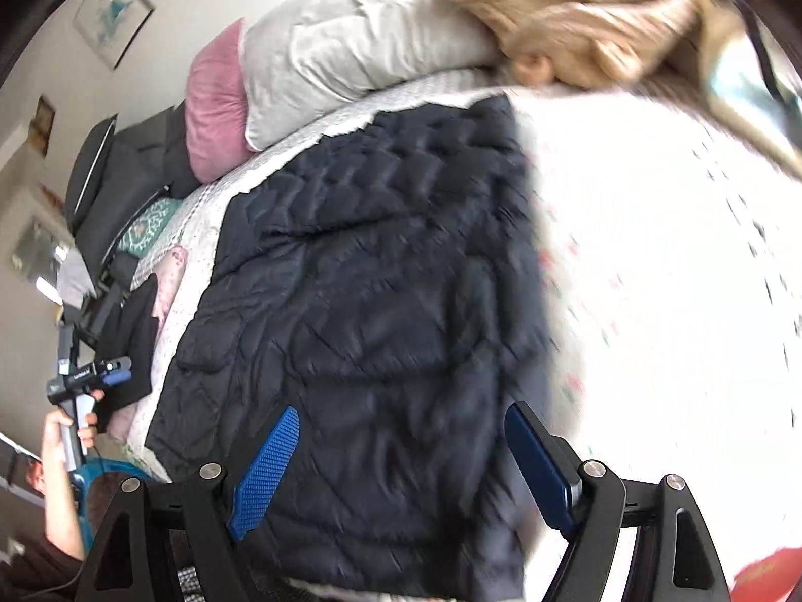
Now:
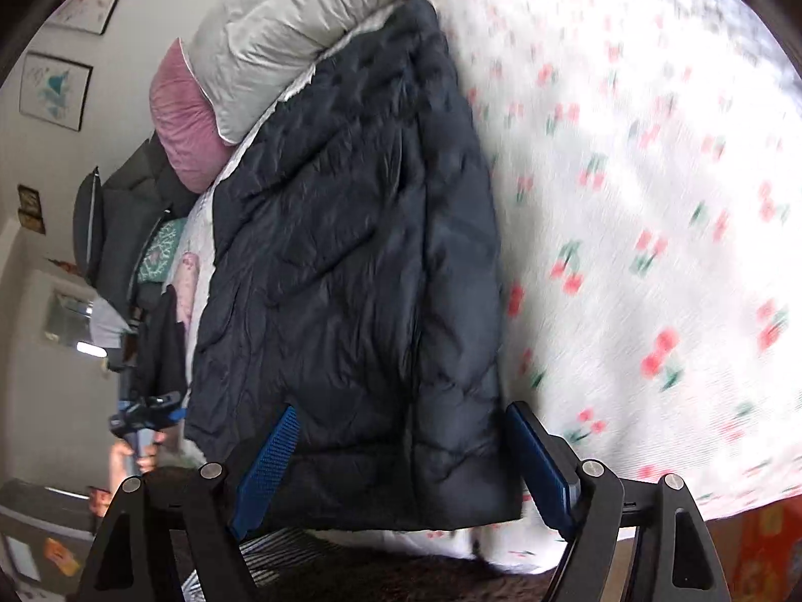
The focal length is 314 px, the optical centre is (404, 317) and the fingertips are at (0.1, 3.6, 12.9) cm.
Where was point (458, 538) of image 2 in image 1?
out of view
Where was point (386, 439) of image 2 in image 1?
[430, 546]
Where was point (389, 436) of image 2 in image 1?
[434, 545]
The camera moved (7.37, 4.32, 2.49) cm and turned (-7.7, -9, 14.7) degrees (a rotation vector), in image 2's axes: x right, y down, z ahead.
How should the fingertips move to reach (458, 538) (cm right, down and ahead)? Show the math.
Match in image 1: out of view, so can't triangulate
Depth ≈ 12.7 cm
Right of the camera ≈ 2.7 cm
Down from the camera ≈ 11.1 cm
From the fingertips = (right, down, depth) - fingertips = (2.7, 11.1, 12.7) - (0.1, 3.6, 12.9) = (2.6, 7.5, -0.2) cm
Would closing now pinch that exact spot? no
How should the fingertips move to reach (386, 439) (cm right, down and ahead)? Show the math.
Match in image 1: (430, 546)
Lens distortion: too large to triangulate
Depth ≈ 15.0 cm
Right of the camera ≈ -0.9 cm
Down from the camera ≈ 6.2 cm
From the fingertips = (right, down, depth) - fingertips = (-0.9, 6.2, 15.0) - (0.1, 3.6, 12.9) = (-1.0, 2.6, 2.1) cm
Would closing now pinch that exact spot? no
